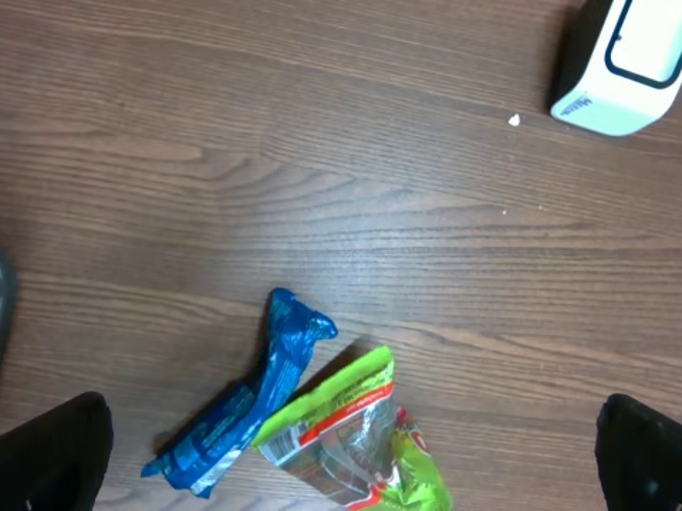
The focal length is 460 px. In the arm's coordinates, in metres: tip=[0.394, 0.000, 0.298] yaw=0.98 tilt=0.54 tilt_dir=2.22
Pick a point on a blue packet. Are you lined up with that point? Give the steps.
Blue packet: pixel (198, 459)
Going straight down, the gripper lands at: (279, 315)
Offset right in the image: about -0.058 m
Offset up in the image: about -0.105 m
Image right, in the arm's axes = (cos(yaw), sin(yaw)) = (cos(0.98), sin(0.98)) = (0.557, 0.830)
Image up, in the arm's axes = (-sin(yaw), cos(yaw)) = (-0.830, 0.557)
Move = offset right * image right + offset up * image up = -0.058 * (0.557, 0.830) + (-0.105) * (-0.830, 0.557) = (0.055, -0.107) m
New position = tip + move = (0.394, 0.000) + (0.055, -0.107) = (0.449, -0.107) m
Length of the move = sqrt(0.055^2 + (-0.107)^2) = 0.120 m
Lined up (within 0.02 m)? 0.120 >= 0.02, so no
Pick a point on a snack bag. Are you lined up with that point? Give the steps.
Snack bag: pixel (340, 439)
Going straight down, the gripper lands at: (279, 315)
Offset right in the image: about 0.046 m
Offset up in the image: about -0.090 m
Image right, in the arm's axes = (cos(yaw), sin(yaw)) = (cos(0.98), sin(0.98)) = (0.557, 0.830)
Image up, in the arm's axes = (-sin(yaw), cos(yaw)) = (-0.830, 0.557)
Move = offset right * image right + offset up * image up = 0.046 * (0.557, 0.830) + (-0.090) * (-0.830, 0.557) = (0.100, -0.012) m
New position = tip + move = (0.394, 0.000) + (0.100, -0.012) = (0.494, -0.012) m
Length of the move = sqrt(0.100^2 + (-0.012)^2) = 0.101 m
Lined up (within 0.02 m)? 0.101 >= 0.02, so no
